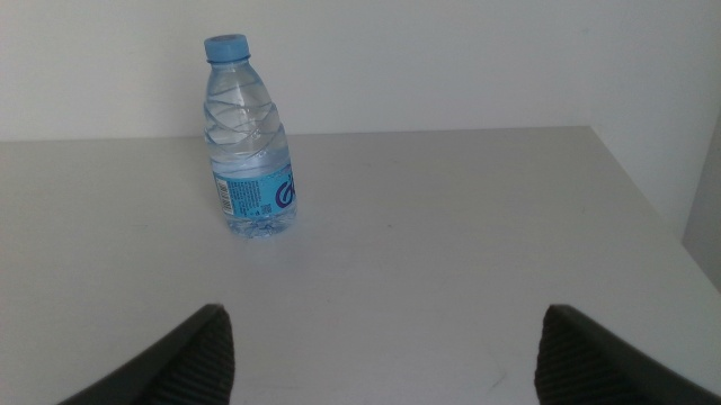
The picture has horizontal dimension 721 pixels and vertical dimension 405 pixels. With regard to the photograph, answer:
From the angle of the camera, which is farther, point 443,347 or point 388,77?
point 388,77

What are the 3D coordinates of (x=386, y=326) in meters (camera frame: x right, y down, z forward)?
(0.023, 0.081, 0.339)

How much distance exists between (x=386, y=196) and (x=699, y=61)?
37.7cm

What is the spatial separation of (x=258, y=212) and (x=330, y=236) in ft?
0.220

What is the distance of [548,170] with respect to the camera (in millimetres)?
531

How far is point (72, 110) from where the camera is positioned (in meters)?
0.662

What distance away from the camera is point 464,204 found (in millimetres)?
474

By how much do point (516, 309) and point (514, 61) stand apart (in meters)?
0.342

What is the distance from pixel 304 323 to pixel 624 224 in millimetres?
280

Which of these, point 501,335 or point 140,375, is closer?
point 140,375

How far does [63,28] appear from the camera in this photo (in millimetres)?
607

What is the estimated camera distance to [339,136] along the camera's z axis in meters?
0.662

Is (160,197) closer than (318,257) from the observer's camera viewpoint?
No

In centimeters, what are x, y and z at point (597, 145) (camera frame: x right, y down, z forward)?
(27.9, -6.8, 58.4)

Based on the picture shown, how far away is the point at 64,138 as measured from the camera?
0.686 m

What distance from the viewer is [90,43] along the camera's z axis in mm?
613

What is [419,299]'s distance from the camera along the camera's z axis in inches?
14.20
